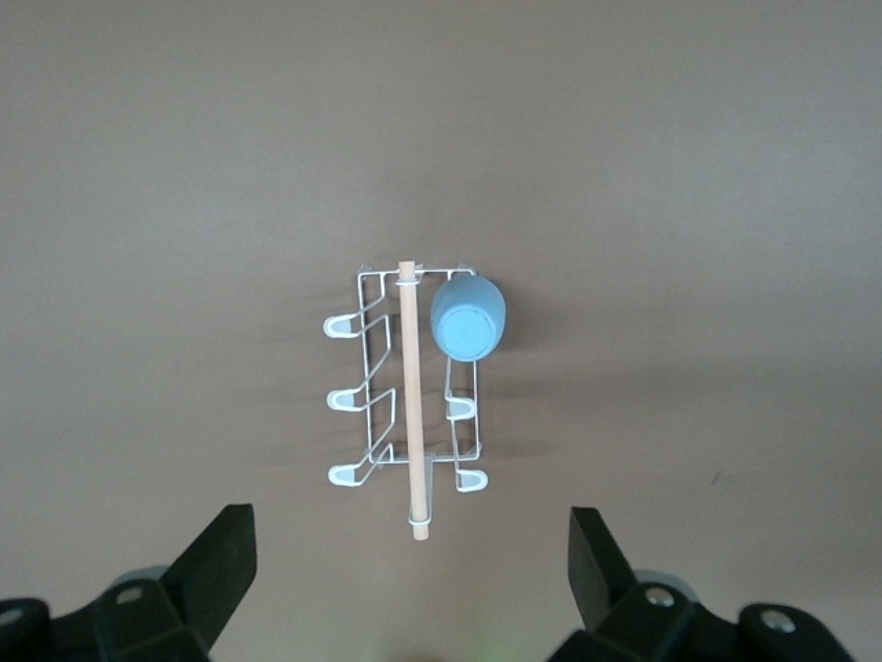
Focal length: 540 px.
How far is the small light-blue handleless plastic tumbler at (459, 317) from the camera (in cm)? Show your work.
Physical span ≈ 6.8 cm
Edge pixels: (430, 317), (505, 317)
Span in pixels = 505 − 430 = 75 px
Distance = focal length × physical span ÷ span in pixels = 540 × 6.8 ÷ 75 = 49.0 cm
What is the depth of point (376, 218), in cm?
61.1
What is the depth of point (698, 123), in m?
0.59
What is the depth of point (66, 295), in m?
0.62
